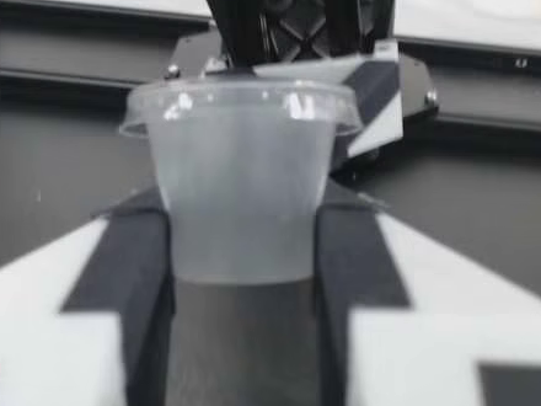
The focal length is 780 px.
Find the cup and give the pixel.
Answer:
(241, 183)

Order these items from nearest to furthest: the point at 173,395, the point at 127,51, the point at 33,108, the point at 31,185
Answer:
the point at 173,395 → the point at 31,185 → the point at 33,108 → the point at 127,51

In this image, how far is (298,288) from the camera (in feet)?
1.34

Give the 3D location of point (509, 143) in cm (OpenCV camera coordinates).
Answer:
(16.9, -4.2, 56.2)

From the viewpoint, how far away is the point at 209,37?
64.5cm

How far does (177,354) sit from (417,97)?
293 mm

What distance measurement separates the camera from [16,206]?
0.45 metres

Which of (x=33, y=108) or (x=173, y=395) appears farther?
(x=33, y=108)

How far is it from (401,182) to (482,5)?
1.465 ft

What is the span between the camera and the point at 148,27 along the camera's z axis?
730 mm

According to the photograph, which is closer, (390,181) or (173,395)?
(173,395)

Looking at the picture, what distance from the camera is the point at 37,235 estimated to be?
426mm

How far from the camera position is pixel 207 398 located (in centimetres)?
32.9

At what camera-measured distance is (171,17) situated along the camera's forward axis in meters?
0.73

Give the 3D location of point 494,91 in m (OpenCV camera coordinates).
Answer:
(0.185, -0.092, 0.657)

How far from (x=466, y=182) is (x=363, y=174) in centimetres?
6.9

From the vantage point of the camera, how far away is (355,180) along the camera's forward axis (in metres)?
0.51

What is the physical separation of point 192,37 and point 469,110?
0.23 meters
